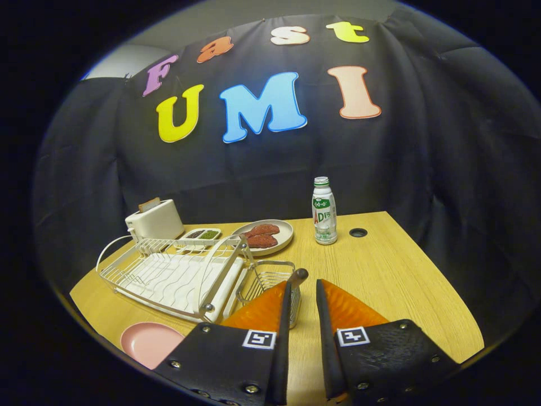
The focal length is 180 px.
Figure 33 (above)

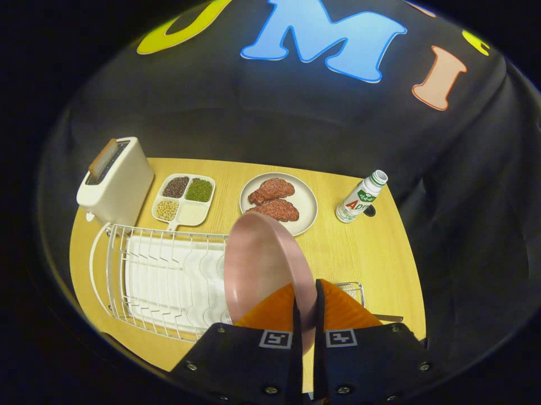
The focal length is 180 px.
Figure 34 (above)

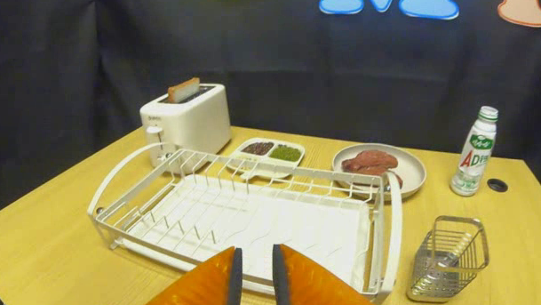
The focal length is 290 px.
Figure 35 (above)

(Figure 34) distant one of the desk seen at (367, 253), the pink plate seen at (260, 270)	the desk
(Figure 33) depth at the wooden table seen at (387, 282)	26.3 centimeters
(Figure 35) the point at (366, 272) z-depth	34.6 centimeters
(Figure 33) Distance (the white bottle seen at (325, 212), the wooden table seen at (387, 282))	23.9 centimeters
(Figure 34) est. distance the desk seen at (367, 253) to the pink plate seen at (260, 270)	35.1 centimeters
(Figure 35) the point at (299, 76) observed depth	74.8 centimeters
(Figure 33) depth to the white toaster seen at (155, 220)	57.4 centimeters
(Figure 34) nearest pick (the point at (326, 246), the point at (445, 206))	the point at (326, 246)
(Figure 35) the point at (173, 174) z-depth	58.5 centimeters
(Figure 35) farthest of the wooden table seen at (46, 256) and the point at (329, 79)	the point at (329, 79)
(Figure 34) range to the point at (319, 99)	39.9 centimeters
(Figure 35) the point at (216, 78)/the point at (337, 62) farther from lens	the point at (216, 78)
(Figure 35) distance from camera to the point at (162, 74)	86.7 centimeters
